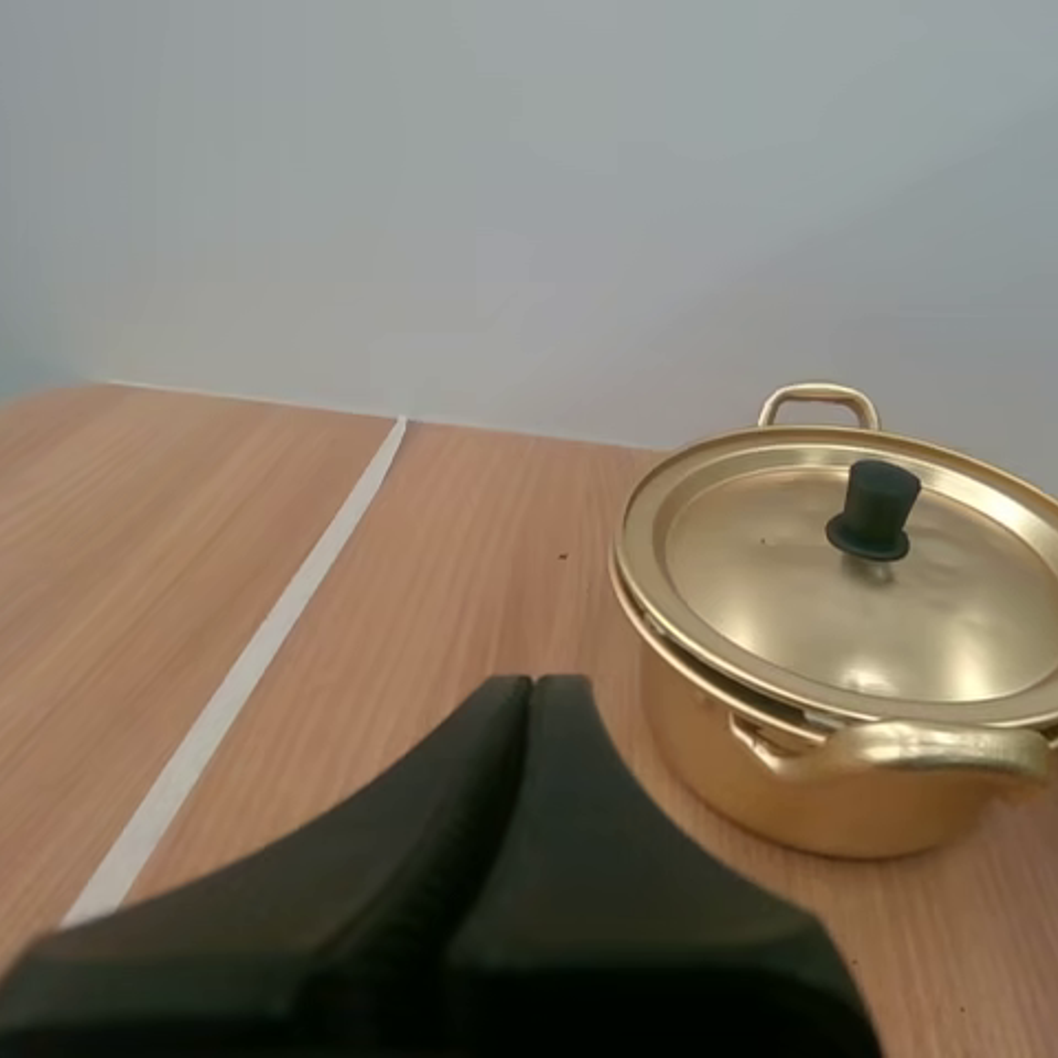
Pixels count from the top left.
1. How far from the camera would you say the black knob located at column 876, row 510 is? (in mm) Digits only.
271
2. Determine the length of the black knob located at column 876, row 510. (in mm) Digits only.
32
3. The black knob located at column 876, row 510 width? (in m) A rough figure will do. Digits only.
0.02
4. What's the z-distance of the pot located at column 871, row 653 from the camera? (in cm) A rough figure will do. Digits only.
25
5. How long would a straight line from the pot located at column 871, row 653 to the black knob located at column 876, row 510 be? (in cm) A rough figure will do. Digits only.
5
